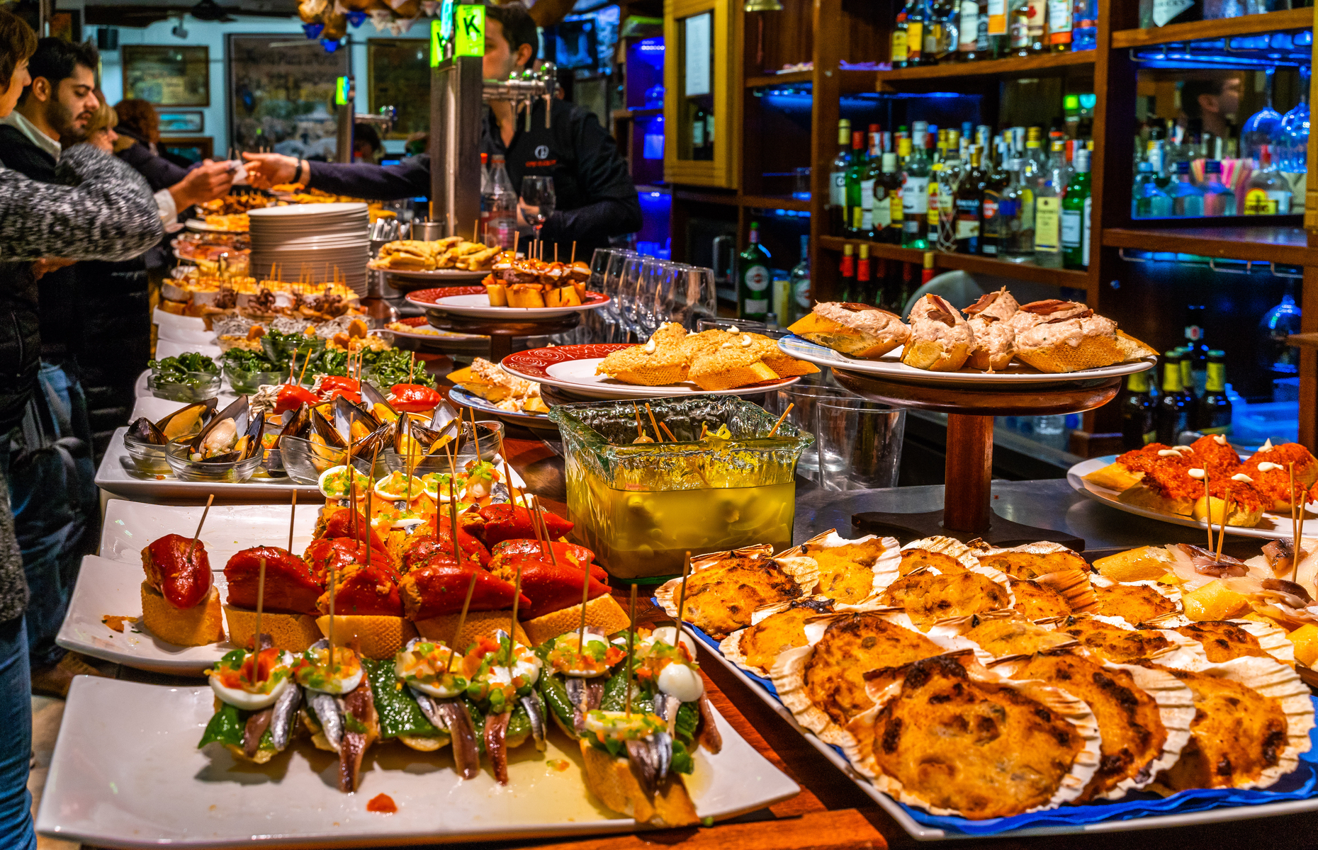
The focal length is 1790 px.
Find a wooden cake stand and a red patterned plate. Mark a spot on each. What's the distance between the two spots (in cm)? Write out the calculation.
Wooden cake stand: at (973, 451), depth ≈ 128.3 cm
Red patterned plate: at (600, 385), depth ≈ 137.5 cm
Difference in the image plane ≈ 27.5 cm
Depth difference = 137.5 − 128.3 = 9.2 cm
Total distance = √(difference in the image plane² + depth difference²) = √(27.5² + 9.2²) = 29.0 cm
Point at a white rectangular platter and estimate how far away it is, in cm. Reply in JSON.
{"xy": [301, 797], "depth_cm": 89.5}
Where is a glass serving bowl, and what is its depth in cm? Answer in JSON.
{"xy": [677, 482], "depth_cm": 115.5}
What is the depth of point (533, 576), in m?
1.033
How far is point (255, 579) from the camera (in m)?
1.036
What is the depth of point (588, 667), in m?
0.957
